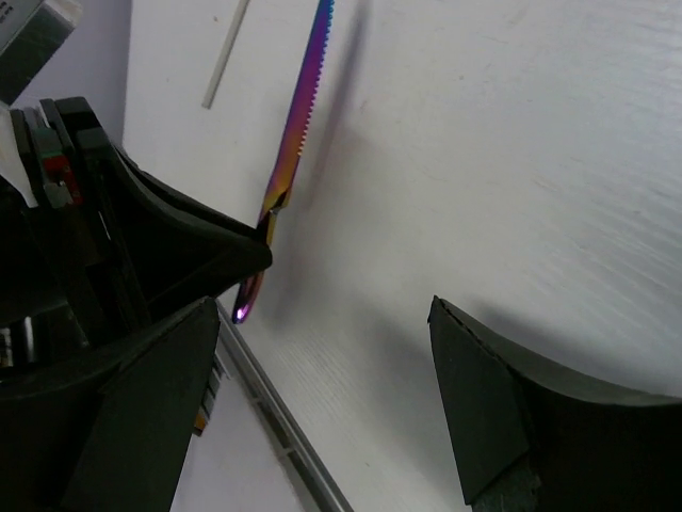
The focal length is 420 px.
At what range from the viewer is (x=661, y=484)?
0.047m

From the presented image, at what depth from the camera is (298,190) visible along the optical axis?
0.854ft

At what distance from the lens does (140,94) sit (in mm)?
502

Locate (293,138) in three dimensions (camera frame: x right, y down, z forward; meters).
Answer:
(-0.025, -0.065, 0.220)

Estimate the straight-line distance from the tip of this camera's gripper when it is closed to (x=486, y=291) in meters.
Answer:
0.067

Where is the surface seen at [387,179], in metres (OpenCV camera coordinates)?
(0.022, -0.040, 0.202)

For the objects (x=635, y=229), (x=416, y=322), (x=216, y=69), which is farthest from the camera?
(x=216, y=69)

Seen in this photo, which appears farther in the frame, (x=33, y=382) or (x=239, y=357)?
(x=239, y=357)

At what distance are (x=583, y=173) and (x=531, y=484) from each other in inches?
4.08

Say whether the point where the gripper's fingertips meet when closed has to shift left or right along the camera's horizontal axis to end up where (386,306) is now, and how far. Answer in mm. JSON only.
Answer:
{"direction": "right", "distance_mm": 29}

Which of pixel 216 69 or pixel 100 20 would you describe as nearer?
pixel 216 69

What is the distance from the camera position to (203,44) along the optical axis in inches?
13.91

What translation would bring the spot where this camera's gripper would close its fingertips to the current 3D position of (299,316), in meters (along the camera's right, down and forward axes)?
(-0.020, 0.018, 0.121)

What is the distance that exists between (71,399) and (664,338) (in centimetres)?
15.0

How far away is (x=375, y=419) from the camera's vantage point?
0.223 metres

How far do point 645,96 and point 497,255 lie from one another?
0.222ft

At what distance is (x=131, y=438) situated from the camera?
8.7 centimetres

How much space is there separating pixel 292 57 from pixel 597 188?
0.637 ft

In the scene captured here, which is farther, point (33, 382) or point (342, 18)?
point (342, 18)

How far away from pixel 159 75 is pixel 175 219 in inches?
13.40

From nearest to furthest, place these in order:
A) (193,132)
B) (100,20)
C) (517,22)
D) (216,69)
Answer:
(517,22) → (216,69) → (193,132) → (100,20)

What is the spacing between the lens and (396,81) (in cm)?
19.3

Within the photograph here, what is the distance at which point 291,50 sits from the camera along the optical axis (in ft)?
0.836

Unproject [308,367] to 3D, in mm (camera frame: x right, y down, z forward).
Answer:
(-21, 67, 268)

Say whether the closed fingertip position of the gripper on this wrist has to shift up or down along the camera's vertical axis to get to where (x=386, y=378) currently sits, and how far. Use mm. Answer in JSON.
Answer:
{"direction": "down", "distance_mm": 43}

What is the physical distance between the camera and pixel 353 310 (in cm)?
23.0

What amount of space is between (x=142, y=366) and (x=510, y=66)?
6.06 inches
